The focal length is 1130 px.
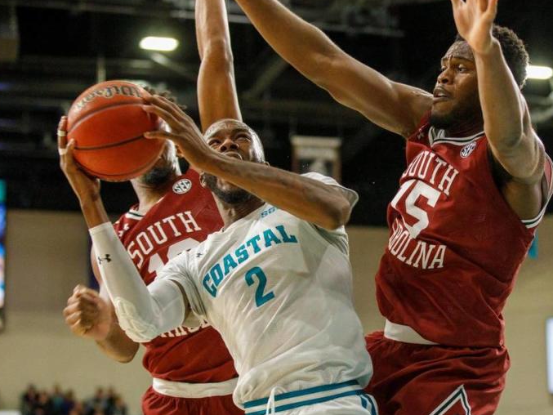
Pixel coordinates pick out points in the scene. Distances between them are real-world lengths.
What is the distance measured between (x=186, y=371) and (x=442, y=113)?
183cm

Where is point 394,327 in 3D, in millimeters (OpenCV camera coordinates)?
(460, 471, 4413)

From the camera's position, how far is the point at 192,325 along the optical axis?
174 inches

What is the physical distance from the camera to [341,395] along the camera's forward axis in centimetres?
394

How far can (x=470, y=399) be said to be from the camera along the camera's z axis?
13.8 ft

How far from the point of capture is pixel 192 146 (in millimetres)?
3843

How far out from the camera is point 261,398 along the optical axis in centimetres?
399

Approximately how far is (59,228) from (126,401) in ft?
10.8

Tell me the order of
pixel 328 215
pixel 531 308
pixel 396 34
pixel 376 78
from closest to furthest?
pixel 328 215 → pixel 376 78 → pixel 396 34 → pixel 531 308

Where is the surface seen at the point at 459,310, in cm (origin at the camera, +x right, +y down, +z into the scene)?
(68, 38, 421)

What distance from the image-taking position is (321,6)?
1407cm

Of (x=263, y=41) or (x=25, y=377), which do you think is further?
(x=25, y=377)

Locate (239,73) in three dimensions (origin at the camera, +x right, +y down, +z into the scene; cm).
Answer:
(-54, -199, 1666)

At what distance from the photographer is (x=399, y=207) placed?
4.46m

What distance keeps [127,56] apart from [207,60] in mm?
11194

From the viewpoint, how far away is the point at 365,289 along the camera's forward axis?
20.1 m

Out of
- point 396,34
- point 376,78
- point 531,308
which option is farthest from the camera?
point 531,308

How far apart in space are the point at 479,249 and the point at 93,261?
164cm

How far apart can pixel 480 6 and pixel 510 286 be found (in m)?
1.18

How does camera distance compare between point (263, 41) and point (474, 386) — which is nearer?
point (474, 386)

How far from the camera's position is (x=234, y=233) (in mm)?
4285

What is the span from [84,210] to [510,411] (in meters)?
16.1
